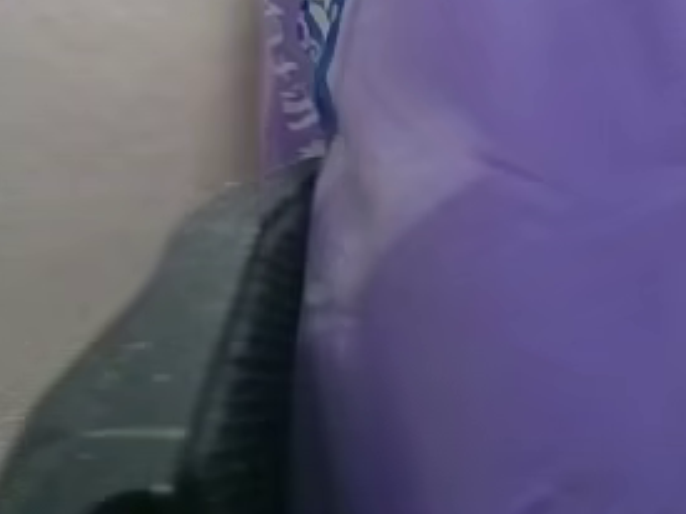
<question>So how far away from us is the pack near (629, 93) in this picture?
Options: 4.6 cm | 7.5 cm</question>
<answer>7.5 cm</answer>
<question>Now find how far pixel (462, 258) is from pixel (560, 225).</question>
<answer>0.7 cm</answer>
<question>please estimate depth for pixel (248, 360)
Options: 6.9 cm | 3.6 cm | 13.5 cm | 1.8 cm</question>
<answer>6.9 cm</answer>
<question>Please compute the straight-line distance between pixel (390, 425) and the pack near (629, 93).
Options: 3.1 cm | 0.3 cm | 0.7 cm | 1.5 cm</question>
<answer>3.1 cm</answer>
